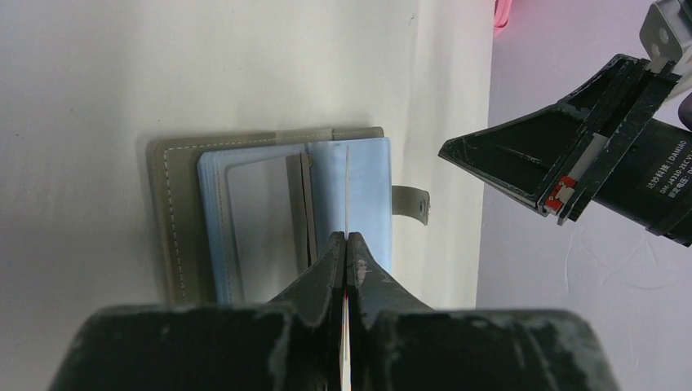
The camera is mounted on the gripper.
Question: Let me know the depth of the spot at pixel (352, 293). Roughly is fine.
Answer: 9 cm

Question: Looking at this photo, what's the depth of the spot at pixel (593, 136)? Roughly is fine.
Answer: 20 cm

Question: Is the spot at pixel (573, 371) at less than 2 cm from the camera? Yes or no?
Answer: no

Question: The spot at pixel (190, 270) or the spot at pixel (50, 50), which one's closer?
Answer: the spot at pixel (50, 50)

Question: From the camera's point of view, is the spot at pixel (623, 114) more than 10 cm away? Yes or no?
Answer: yes

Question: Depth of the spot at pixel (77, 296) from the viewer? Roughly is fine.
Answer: 10 cm

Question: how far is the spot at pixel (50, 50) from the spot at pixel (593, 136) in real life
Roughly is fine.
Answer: 24 cm

